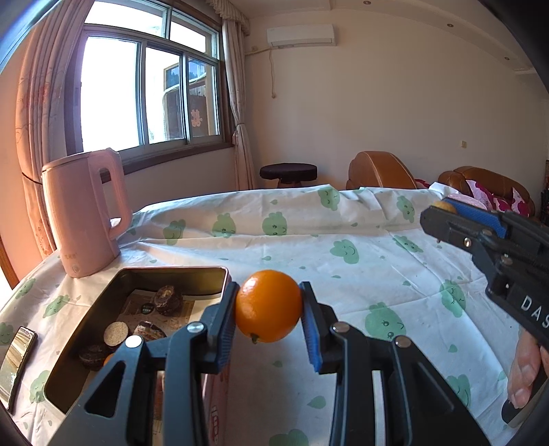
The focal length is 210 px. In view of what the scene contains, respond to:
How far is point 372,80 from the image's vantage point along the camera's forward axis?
1697 mm

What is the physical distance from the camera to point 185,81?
1.360m

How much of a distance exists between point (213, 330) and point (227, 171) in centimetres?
224.6

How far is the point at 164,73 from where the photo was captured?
1.186 m

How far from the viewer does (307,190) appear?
0.416 metres

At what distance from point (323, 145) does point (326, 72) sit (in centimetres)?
92.9

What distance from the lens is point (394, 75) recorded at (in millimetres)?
1572

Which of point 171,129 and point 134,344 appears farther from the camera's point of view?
point 171,129

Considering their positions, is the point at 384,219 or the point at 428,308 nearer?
the point at 428,308

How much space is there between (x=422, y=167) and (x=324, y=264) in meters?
2.584

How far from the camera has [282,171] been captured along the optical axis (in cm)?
196.2

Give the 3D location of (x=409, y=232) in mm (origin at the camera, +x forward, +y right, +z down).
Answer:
(353, 284, -5)

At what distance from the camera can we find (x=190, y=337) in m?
0.069

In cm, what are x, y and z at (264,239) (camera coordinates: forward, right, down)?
(35.4, -0.6, 0.8)

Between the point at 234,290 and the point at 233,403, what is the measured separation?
0.345 feet

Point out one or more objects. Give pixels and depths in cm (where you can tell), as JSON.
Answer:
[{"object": "tin", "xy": [69, 347]}, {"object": "tabletop", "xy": [360, 247], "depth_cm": 31.8}, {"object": "phone", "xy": [17, 357]}, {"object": "orange", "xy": [268, 306], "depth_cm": 9.3}, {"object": "pink kettle", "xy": [84, 213]}]

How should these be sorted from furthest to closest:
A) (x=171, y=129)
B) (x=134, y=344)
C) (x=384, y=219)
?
(x=171, y=129)
(x=384, y=219)
(x=134, y=344)

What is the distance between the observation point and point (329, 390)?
5.05 inches
